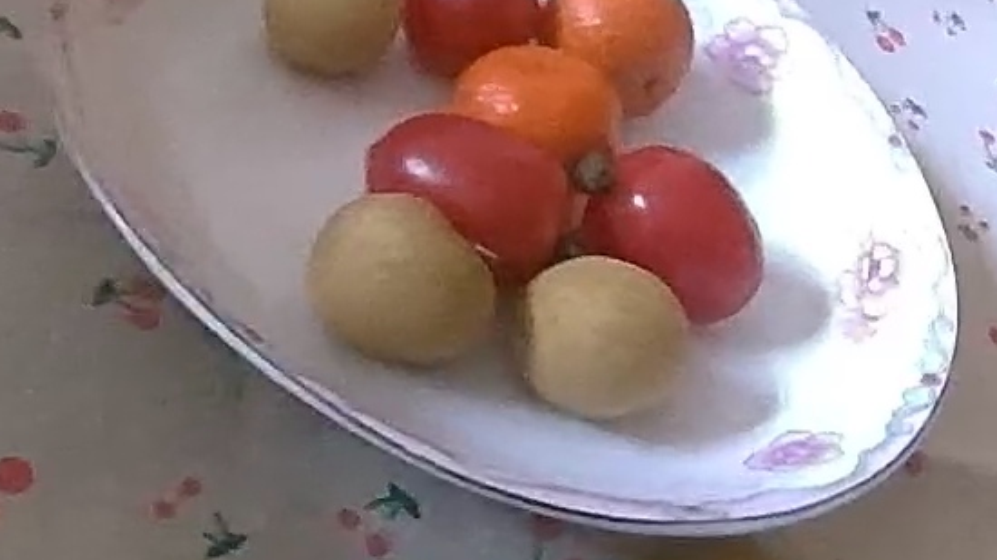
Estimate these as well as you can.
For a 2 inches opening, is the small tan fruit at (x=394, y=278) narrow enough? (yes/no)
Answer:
yes
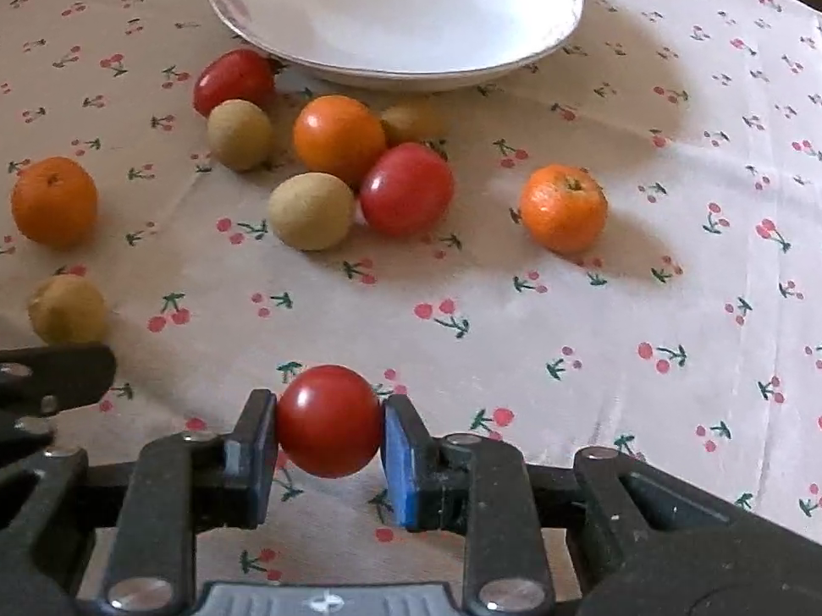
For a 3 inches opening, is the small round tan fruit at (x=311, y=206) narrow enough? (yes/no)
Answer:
yes
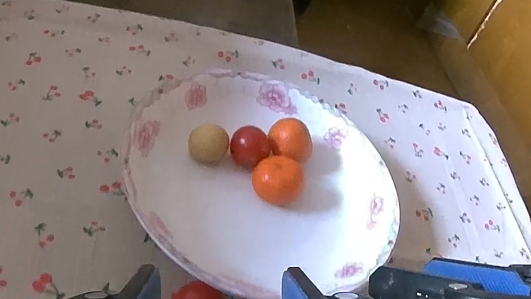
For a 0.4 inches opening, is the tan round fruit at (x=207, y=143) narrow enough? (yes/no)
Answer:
no
